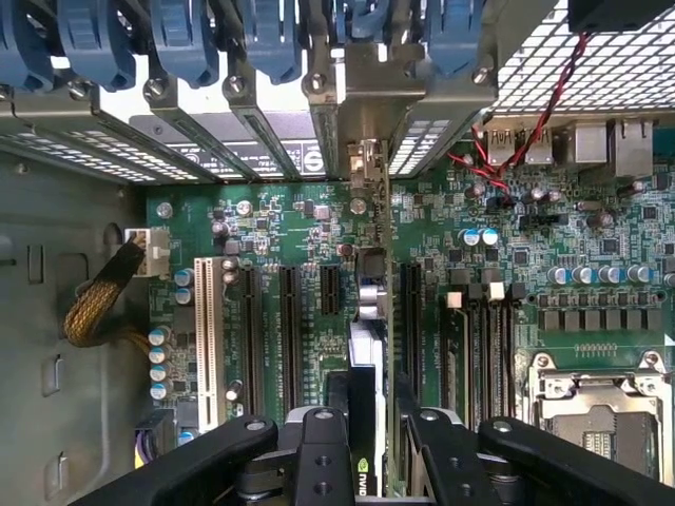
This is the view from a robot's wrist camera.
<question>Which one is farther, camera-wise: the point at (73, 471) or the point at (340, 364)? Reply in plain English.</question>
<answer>Depth comparison of the point at (73, 471) and the point at (340, 364): the farther is the point at (340, 364).</answer>
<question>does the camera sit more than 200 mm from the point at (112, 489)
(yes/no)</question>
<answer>No.</answer>
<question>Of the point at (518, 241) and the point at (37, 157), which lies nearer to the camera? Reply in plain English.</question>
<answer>Comparing how far the point at (518, 241) and the point at (37, 157) are from the camera, the nearer is the point at (37, 157).</answer>
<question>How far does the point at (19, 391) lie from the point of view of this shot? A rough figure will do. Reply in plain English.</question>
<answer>Relative to the camera, the point at (19, 391) sits at a depth of 140 mm.</answer>
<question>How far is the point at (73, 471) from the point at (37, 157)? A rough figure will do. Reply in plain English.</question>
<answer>The segment joining the point at (73, 471) and the point at (37, 157) has a length of 123 mm.</answer>
